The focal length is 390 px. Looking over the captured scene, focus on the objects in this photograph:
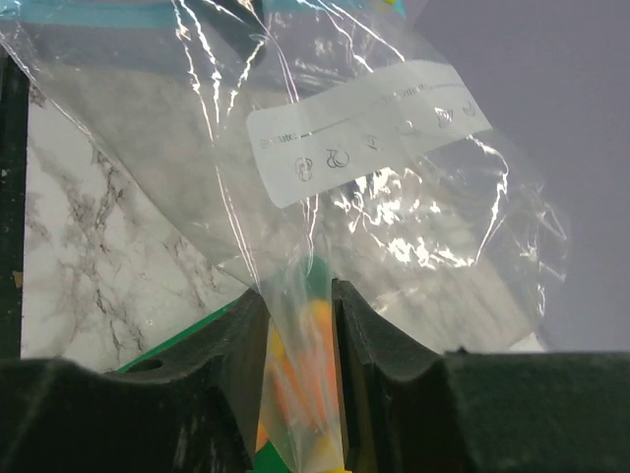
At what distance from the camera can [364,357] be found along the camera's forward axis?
0.08 metres

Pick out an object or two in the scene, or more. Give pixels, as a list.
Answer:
- white label (375, 128)

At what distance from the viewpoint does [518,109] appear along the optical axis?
0.67 m

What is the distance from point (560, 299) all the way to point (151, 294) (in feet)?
2.04

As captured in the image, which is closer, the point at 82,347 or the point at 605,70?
the point at 82,347

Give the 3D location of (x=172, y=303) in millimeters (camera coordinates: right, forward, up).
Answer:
(-166, 438, -72)

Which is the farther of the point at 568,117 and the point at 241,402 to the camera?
the point at 568,117

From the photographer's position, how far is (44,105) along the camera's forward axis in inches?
21.29

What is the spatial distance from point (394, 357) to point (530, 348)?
66.0 centimetres

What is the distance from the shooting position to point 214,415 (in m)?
0.06

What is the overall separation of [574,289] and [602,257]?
66 millimetres

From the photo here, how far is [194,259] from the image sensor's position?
48.4cm

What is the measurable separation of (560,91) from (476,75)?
0.17m

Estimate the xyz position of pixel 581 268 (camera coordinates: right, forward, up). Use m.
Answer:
(0.415, 0.602, -0.046)

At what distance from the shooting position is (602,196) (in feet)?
1.87

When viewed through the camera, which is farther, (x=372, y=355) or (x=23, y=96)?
(x=23, y=96)

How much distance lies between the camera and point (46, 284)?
0.40m

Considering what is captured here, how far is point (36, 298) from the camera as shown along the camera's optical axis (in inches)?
15.20
